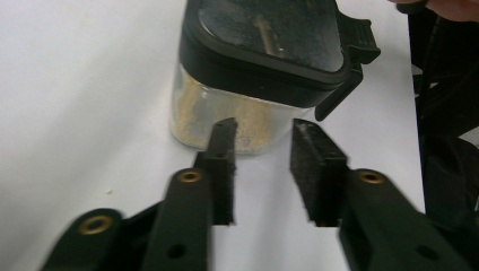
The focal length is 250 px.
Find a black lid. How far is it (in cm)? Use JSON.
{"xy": [263, 52], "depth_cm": 9.8}
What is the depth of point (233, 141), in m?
0.090
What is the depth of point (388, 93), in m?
0.256
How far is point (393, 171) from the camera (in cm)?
21.1
